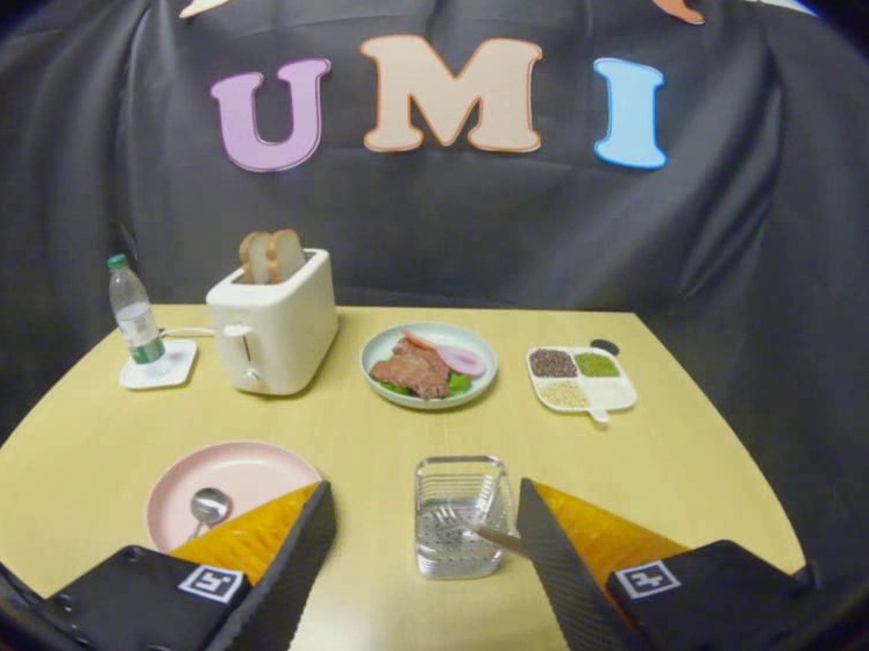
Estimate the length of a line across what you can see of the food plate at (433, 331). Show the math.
True size ≈ 21.0 cm
Edge pixels: (361, 366), (497, 366)
Apparent size = 497 − 361 = 136 px
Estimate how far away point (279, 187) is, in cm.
73.8
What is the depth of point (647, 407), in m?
0.518
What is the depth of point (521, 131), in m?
0.655
